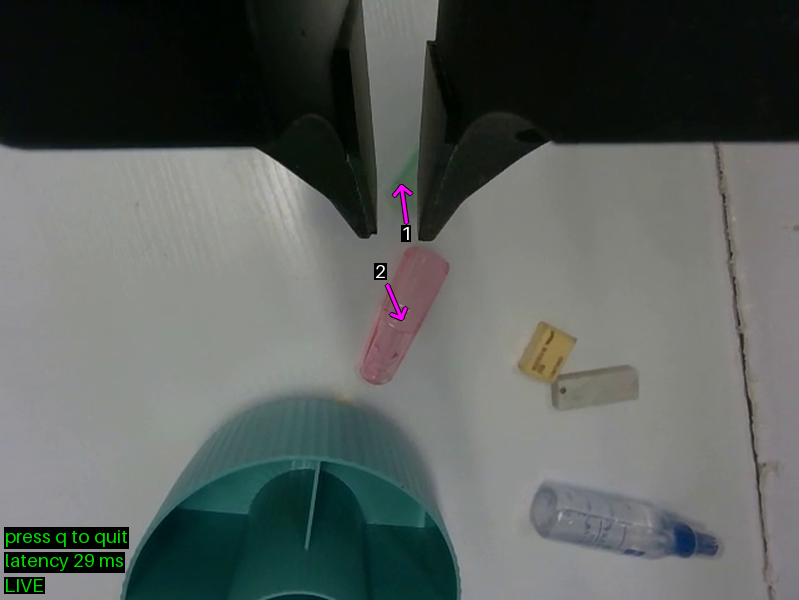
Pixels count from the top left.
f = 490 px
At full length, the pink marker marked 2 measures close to 3.3 inches.
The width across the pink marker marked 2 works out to 1.0 inches.
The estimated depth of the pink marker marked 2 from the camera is 11.1 inches.
